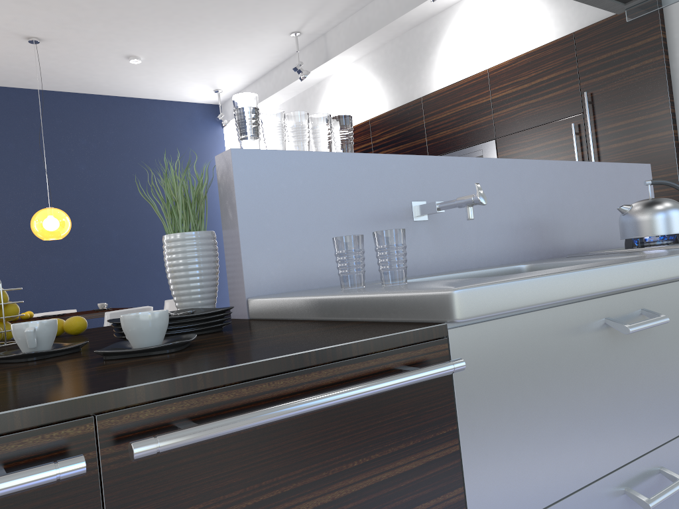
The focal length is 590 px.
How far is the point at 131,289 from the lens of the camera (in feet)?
24.9

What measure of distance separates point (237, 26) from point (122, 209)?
2.99m

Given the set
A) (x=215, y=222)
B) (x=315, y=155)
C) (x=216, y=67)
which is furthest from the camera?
(x=215, y=222)

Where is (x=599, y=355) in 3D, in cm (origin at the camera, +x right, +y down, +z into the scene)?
(53, 21, 119)

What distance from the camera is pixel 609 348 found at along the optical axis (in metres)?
1.22

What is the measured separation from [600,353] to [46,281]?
7.10 metres

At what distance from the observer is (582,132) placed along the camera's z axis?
431 centimetres

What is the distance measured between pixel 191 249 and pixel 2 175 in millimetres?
6409

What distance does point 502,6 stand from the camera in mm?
4859

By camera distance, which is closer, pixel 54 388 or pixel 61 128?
pixel 54 388

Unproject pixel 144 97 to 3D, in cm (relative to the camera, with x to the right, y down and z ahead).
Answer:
(-261, -210, 785)

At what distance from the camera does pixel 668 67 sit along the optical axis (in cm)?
383

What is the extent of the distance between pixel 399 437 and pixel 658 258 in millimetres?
814

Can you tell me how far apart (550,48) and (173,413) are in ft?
14.9

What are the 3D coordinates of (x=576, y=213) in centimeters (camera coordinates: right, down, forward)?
(98, -17, 242)

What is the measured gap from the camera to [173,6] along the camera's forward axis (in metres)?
5.38

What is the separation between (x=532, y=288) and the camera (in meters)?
1.05

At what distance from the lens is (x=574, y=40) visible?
4.31 metres

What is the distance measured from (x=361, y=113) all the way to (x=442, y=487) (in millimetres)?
5860

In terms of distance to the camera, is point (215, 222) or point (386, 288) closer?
point (386, 288)

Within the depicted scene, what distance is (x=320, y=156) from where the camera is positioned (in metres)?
1.69

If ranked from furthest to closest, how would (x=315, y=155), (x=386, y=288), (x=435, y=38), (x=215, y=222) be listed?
(x=215, y=222), (x=435, y=38), (x=315, y=155), (x=386, y=288)

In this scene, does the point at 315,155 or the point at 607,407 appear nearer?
the point at 607,407
